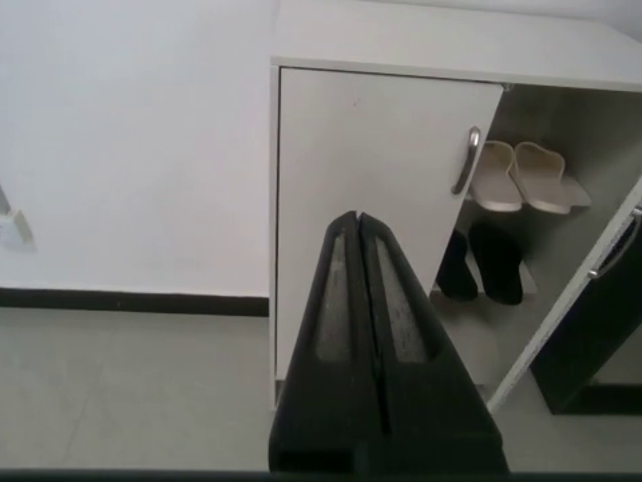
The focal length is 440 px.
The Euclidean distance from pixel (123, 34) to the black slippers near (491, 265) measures 73.9 centimetres.
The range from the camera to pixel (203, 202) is 87.7 centimetres.
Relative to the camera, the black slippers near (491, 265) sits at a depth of 82.8 centimetres.
